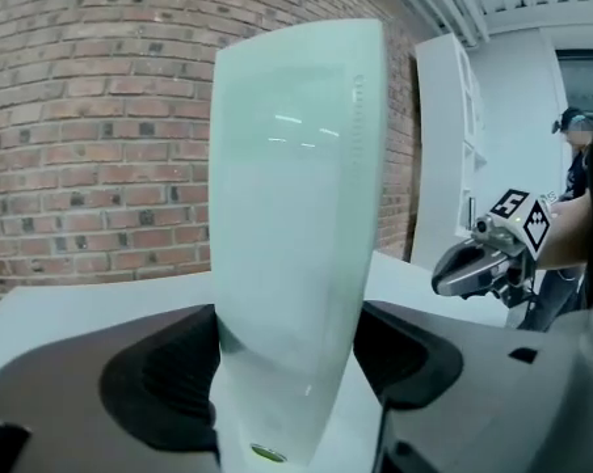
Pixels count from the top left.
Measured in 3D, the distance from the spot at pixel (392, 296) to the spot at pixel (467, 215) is 110.7 cm.
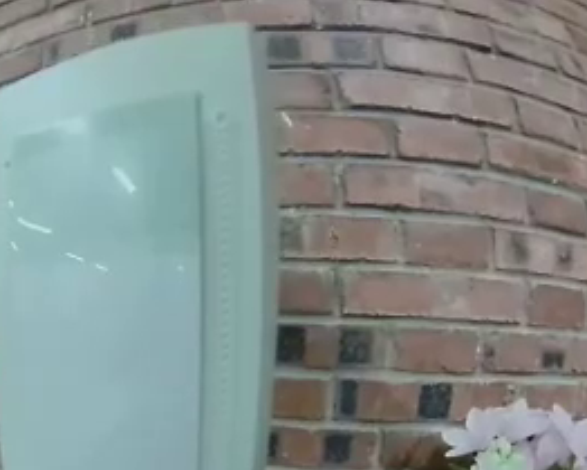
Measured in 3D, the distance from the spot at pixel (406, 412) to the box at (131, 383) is 40.5 cm.
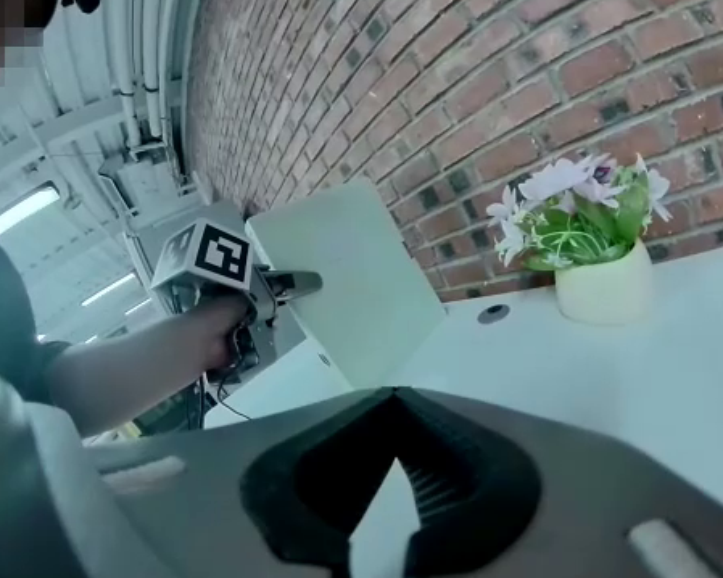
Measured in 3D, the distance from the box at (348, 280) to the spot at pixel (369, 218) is 12.0 cm.
